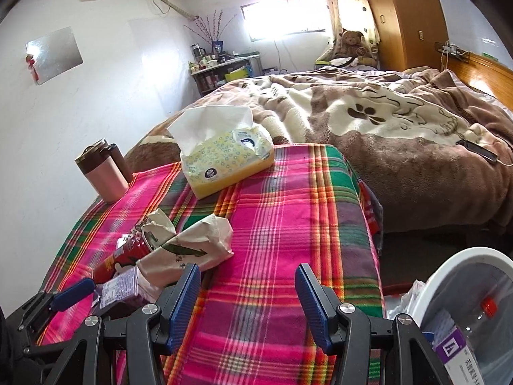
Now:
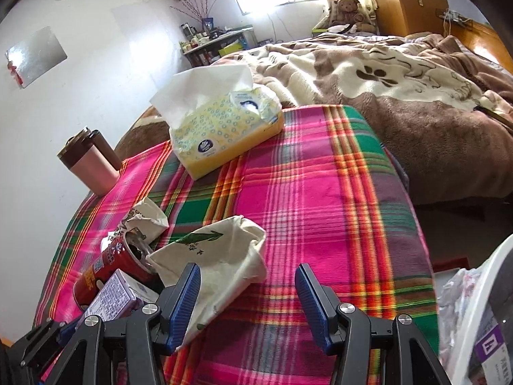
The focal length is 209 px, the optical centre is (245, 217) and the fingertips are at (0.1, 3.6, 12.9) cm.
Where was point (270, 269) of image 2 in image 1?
[253, 267]
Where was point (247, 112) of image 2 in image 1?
[245, 148]
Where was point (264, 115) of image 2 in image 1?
[258, 152]
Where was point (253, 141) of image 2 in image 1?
[248, 172]
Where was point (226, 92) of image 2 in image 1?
[230, 129]
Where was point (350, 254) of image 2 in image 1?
[312, 259]
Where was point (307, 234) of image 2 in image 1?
[282, 244]
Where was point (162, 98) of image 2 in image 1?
[178, 127]
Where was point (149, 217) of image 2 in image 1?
[162, 224]
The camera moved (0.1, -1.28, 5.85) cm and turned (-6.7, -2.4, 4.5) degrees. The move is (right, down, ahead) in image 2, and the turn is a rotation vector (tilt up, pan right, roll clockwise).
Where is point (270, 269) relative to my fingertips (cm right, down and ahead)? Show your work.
Same point in image 1: (253, 267)
Lens distortion: small
With the camera's turn undone = (253, 267) rotated by (6.7, 2.4, -4.5) degrees = (264, 241)
Disparity in y = 241 − 269 = -28 px
Pixels from centre = 241 − 217 = 24 px
Depth = (focal length × move down − pixels from centre × move ahead) / disparity = (209 × (-1.28) − 24 × 5.85) / (-28) = (-267.52 − 140.4) / (-28) = -407.92 / (-28) = 14.6 cm
Right of the camera ≈ 1.8 cm
Down from the camera ≈ 3.8 cm
From the fingertips = (right, down, depth) − fingertips = (1.8, 3.8, 14.6) − (0.1, 3.6, 12.9) = (1.7, 0.2, 1.7) cm
Between the fingers? no
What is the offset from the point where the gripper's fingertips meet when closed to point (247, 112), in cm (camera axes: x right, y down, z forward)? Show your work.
Same point in image 1: (245, 148)
Lens distortion: small
With the camera's turn undone = (245, 148) rotated by (6.7, 2.4, -4.5) degrees = (247, 120)
Disparity in y = 120 − 112 = 8 px, too small to triangulate
Depth by eye ≈ 20.9 cm
Right of the camera ≈ 0.2 cm
Down from the camera ≈ -11.5 cm
From the fingertips = (right, down, depth) − fingertips = (0.2, -11.5, 20.9) − (0.1, 3.6, 12.9) = (0.1, -15.1, 8.0) cm
Between the fingers? no
